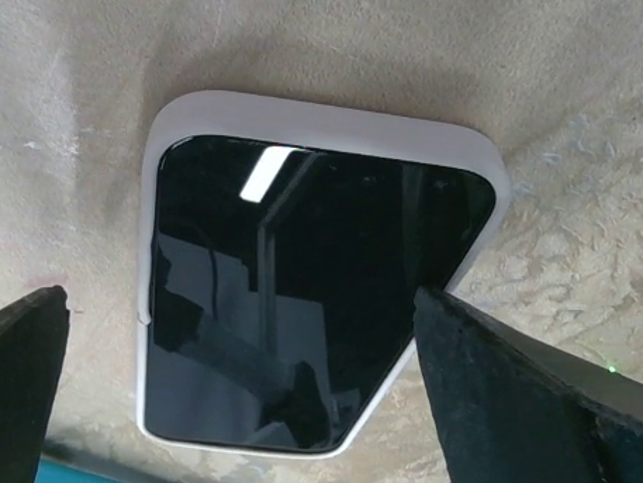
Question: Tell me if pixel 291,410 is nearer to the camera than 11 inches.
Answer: yes

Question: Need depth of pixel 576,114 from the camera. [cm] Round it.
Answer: ~13 centimeters

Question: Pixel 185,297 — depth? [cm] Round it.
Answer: ~15 centimeters

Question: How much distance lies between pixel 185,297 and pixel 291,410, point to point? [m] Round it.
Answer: ~0.07 meters

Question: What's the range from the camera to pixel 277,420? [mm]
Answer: ~203 millimeters

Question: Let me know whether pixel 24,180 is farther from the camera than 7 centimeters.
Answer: yes

